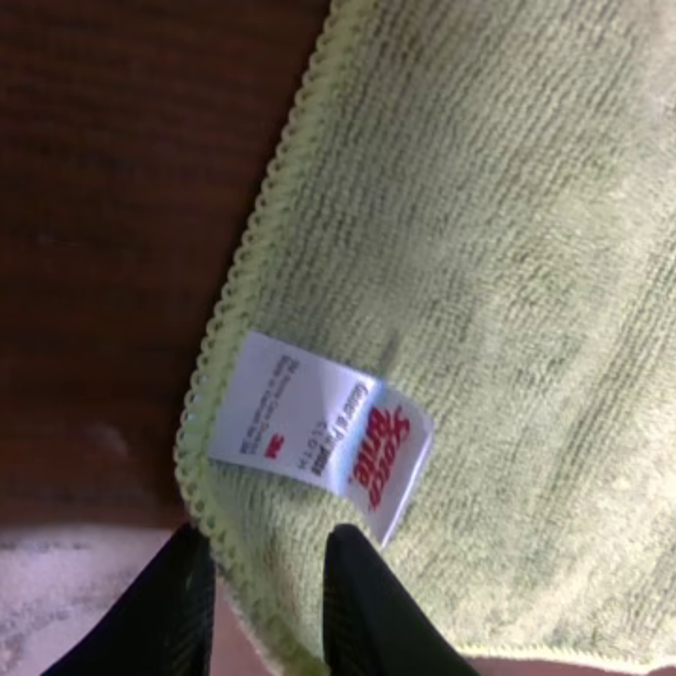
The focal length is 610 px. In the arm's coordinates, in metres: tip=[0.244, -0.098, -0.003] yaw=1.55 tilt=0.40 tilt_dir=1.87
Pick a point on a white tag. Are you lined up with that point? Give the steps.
White tag: pixel (318, 425)
Where the gripper would land: (240, 523)
Gap right in the image ≈ 0.014 m
Gap up in the image ≈ 0.016 m
Image right, in the arm's axes = (cos(yaw), sin(yaw)) = (cos(1.55), sin(1.55)) = (0.021, 1.000)
Image up, in the arm's axes = (-sin(yaw), cos(yaw)) = (-1.000, 0.021)
Move = gap right × image right + gap up × image up = 0.014 × (0.021, 1.000) + 0.016 × (-1.000, 0.021) = (-0.016, 0.014) m
New position = tip + move = (0.244, -0.098) + (-0.016, 0.014) = (0.228, -0.084) m
Length of the move = √((-0.016)² + 0.014²) = 0.021 m
Lined up (within 0.02 m)? 0.021 ≥ 0.02, so no
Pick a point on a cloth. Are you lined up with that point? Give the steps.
Cloth: pixel (558, 205)
Where the gripper would land: (240, 523)
Gap right in the image ≈ 0.060 m
Gap up in the image ≈ 0.051 m
Image right, in the arm's axes = (cos(yaw), sin(yaw)) = (cos(1.55), sin(1.55)) = (0.021, 1.000)
Image up, in the arm's axes = (-sin(yaw), cos(yaw)) = (-1.000, 0.021)
Move = gap right × image right + gap up × image up = 0.060 × (0.021, 1.000) + 0.051 × (-1.000, 0.021) = (-0.050, 0.061) m
New position = tip + move = (0.244, -0.098) + (-0.050, 0.061) = (0.194, -0.037) m
Length of the move = √((-0.050)² + 0.061²) = 0.079 m
Lined up (within 0.02 m)? 0.079 ≥ 0.02, so no
